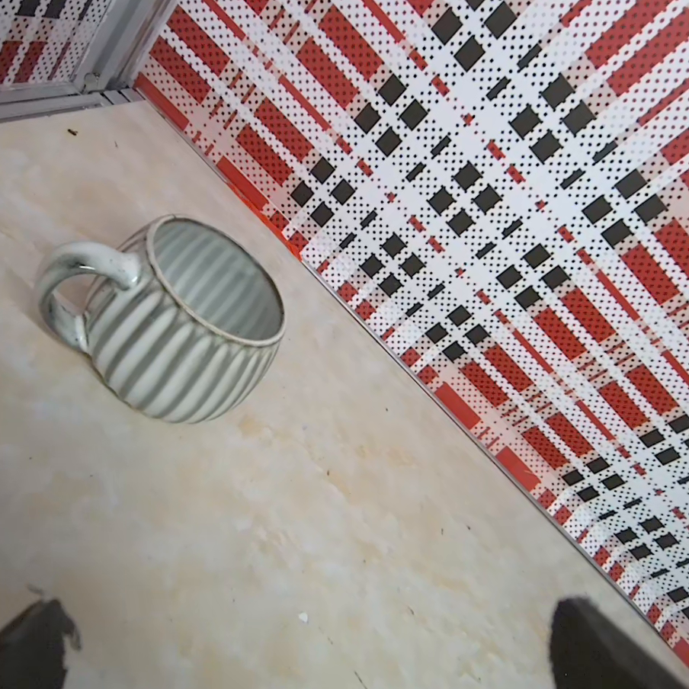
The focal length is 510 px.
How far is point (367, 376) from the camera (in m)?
0.493
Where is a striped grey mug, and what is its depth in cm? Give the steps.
Pixel: (191, 328)
Opposite edges: (98, 243), (251, 391)
Size in the image = √((251 − 98)² + (391 − 243)²) = 213 px
Real size ≈ 10.0 cm
Distance from the camera = focal length × real size ÷ size in the image = 510 × 10.0 ÷ 213 = 23.9 cm
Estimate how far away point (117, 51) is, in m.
0.499
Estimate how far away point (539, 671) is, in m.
0.406
